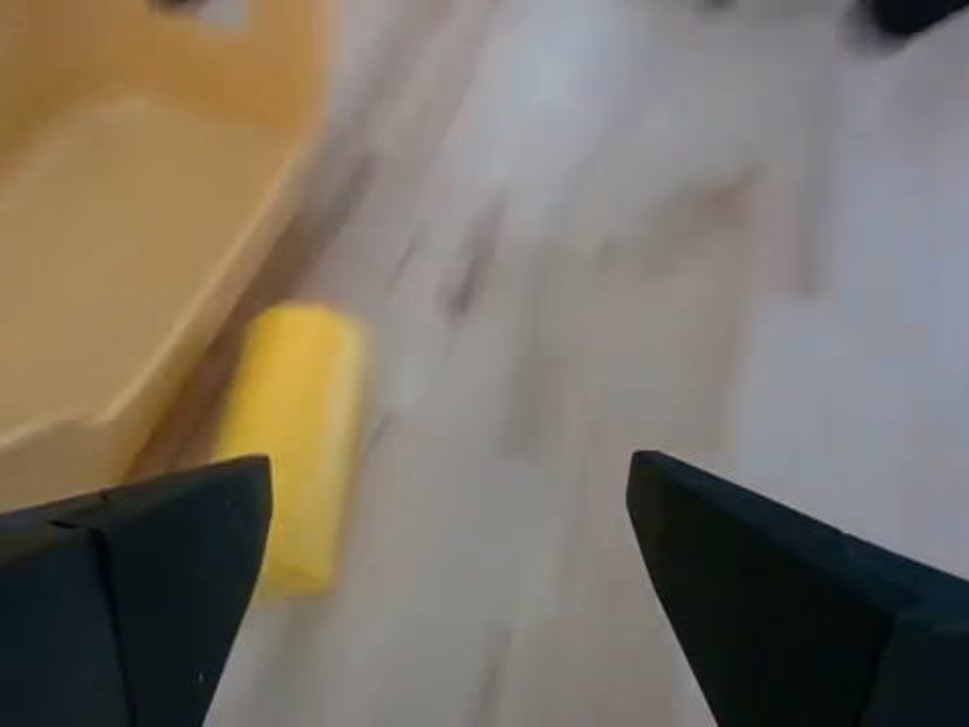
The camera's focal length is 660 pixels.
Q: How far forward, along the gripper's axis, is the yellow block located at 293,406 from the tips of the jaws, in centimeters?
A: 4 cm
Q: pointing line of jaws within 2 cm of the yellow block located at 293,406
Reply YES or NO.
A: NO
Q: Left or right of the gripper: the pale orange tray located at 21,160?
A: left
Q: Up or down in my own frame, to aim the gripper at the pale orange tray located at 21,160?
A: up
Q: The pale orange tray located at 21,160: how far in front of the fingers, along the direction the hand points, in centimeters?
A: 11 cm
